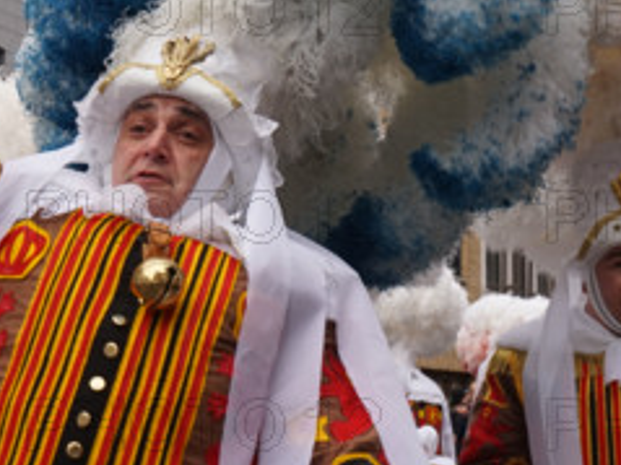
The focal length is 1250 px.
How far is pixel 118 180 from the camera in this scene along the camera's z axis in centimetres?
248

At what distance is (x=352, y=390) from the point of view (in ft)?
7.73

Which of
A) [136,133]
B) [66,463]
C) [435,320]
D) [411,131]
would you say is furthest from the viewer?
[435,320]

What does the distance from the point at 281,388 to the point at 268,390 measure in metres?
0.02

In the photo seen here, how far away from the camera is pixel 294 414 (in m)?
2.26

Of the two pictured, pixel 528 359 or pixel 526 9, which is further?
pixel 528 359

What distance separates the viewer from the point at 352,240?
3.14 metres

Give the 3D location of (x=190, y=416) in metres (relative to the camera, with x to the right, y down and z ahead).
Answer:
(-0.21, 0.33, 2.20)

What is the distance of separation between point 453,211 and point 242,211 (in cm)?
75

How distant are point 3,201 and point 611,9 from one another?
1779mm

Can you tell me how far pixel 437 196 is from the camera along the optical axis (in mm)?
3062

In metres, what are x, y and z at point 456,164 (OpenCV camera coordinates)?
(0.34, -0.16, 2.97)

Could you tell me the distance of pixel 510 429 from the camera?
363 cm

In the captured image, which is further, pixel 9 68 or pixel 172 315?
pixel 9 68

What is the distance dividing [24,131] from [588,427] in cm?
287

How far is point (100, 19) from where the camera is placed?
2848 millimetres

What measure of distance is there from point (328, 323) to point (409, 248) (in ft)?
2.24

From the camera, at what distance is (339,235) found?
3.15m

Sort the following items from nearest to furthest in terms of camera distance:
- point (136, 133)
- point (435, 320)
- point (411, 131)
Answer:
1. point (136, 133)
2. point (411, 131)
3. point (435, 320)

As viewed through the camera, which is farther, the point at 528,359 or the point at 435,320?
the point at 435,320

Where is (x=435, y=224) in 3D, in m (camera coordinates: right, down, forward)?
(0.31, -0.02, 3.13)

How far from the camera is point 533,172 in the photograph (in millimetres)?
2978

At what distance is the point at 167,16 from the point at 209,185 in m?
0.42
